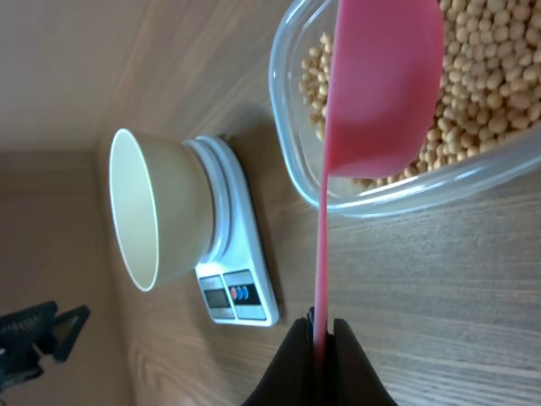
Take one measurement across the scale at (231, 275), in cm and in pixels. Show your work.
Physical span ~ 20.9 cm
Opposite edges: (198, 138), (245, 324)
Span in pixels = sqrt((245 - 198)**2 + (324 - 138)**2) = 192 px
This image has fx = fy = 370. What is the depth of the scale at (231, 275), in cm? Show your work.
Depth = focal length * physical span / span in pixels = 370 * 20.9 / 192 = 40.3 cm
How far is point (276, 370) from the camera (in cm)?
6.6
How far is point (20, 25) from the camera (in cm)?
54.3
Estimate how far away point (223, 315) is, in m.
0.443
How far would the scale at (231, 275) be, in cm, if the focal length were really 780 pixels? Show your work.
Depth = focal length * physical span / span in pixels = 780 * 20.9 / 192 = 84.9 cm
